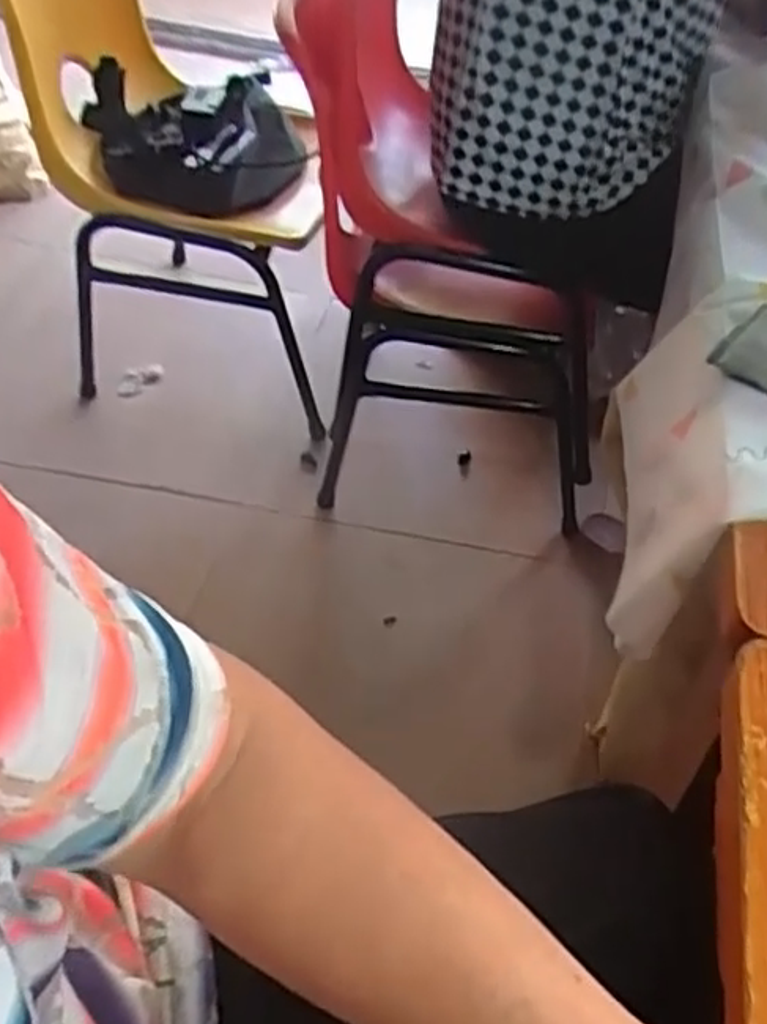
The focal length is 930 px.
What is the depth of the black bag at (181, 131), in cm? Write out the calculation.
Edge pixels: (80, 123), (303, 144)
Real size ≈ 29.0 cm
Size in pixels = √((303 - 80)² + (144 - 123)²) = 224 px
Distance = focal length × real size / size in pixels = 930 × 29.0 / 224 = 120.4 cm
